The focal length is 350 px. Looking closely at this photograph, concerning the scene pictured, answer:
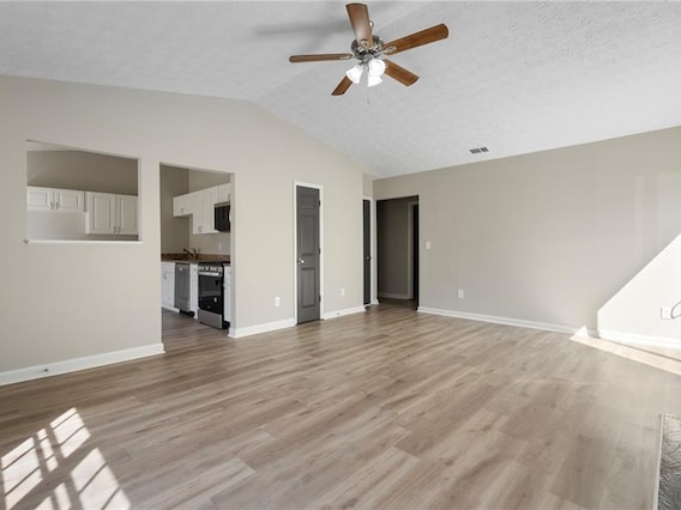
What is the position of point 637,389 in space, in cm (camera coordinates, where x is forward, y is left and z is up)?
(282, -243, -110)

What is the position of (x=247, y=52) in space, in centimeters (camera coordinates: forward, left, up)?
(321, 85, 187)

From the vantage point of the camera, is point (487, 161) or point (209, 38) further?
point (487, 161)

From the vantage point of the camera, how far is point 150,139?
12.3 ft

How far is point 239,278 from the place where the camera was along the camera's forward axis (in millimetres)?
4558

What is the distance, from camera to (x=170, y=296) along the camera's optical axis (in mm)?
6327

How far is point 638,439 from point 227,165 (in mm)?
4575

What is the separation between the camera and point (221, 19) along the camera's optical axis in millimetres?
2658

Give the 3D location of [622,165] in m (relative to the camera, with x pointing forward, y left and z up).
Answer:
(4.24, -3.48, 1.10)

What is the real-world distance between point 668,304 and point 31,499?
18.8 feet

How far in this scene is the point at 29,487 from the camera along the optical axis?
1.71m

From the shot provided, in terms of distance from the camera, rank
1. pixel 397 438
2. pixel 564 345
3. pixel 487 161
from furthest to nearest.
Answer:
pixel 487 161 → pixel 564 345 → pixel 397 438

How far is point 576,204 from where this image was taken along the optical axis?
4.60 m

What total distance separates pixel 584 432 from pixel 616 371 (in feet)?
4.91

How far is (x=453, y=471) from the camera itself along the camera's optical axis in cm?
181

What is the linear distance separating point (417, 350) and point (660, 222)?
10.5 feet

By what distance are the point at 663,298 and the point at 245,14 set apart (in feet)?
17.1

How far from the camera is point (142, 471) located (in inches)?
71.5

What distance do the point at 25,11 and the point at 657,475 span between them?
4412 mm

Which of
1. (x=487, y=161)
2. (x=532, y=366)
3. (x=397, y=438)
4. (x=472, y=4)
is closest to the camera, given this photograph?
(x=397, y=438)

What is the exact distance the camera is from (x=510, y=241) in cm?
519

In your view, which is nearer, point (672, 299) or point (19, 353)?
point (19, 353)

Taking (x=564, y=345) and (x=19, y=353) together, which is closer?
(x=19, y=353)
